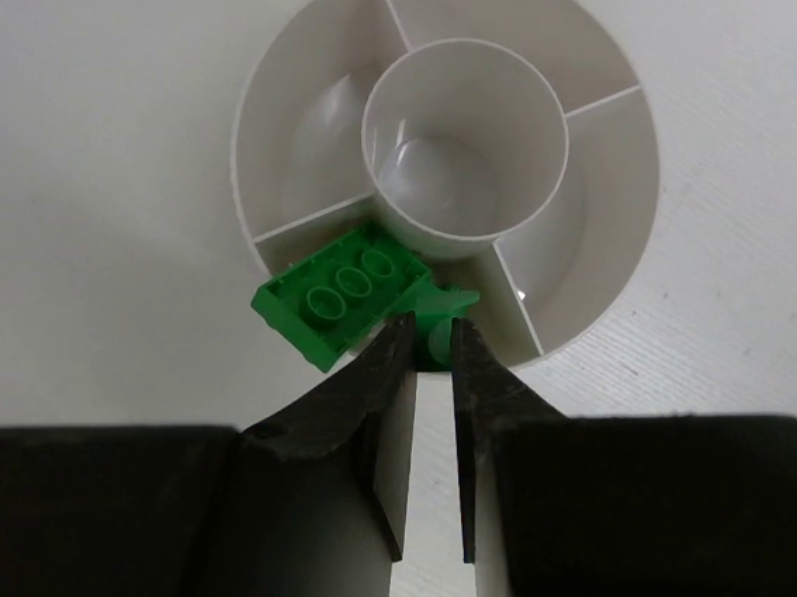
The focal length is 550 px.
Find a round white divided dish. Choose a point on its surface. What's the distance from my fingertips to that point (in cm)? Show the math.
Where the fingertips would meet: at (432, 327), depth ≈ 14.9 cm
Round white divided dish: at (460, 176), depth ≈ 26.2 cm
Ahead = object depth - fingertip depth = 26.2 - 14.9 = 11.3 cm
Right of the fingertips ≈ 0.9 cm
Down from the fingertips ≈ -6.0 cm
Straight-line distance = √(ahead² + right² + down²) = √(11.3² + 0.9² + (-6.0)²) = 12.8 cm
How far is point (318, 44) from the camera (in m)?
0.210
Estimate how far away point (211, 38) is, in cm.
27.2
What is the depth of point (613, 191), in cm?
22.5
